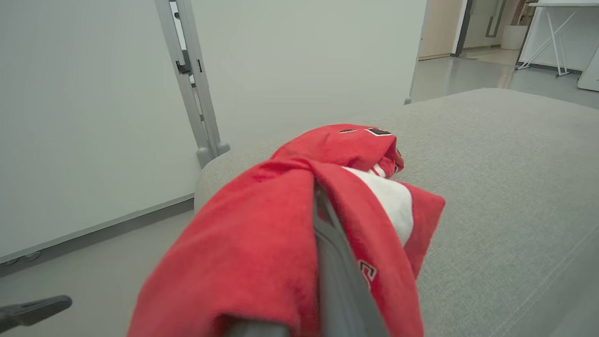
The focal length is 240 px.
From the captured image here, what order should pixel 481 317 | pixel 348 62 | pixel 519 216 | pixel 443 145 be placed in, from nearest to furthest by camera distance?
pixel 481 317 < pixel 519 216 < pixel 443 145 < pixel 348 62

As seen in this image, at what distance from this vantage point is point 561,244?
277 millimetres

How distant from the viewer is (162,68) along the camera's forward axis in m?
0.648

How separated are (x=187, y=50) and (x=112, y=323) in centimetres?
72.0

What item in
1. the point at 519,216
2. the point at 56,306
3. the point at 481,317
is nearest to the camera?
the point at 56,306

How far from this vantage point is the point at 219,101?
0.761m

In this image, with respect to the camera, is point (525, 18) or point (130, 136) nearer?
point (130, 136)

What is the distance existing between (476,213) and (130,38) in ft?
2.643

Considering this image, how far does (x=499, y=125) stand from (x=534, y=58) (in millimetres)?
3398

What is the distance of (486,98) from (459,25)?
3620 millimetres

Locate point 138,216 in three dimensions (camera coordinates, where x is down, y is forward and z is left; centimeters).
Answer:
(15.9, 78.6, 53.7)

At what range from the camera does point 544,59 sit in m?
2.637

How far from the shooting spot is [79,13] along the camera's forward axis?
0.516 m

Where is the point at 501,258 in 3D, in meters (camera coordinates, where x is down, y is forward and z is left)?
(0.100, 0.260, -0.222)

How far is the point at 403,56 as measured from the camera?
1.071m

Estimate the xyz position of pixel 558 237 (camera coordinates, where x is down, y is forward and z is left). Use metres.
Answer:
(0.085, 0.283, -0.317)

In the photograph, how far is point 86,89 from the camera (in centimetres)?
58.2

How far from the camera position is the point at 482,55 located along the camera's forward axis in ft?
11.746

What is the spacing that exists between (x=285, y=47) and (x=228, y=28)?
0.628 ft

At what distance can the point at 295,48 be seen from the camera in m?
0.807

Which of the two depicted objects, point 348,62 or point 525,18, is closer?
point 348,62

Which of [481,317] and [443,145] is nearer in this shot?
[481,317]

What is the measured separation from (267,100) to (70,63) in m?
0.526
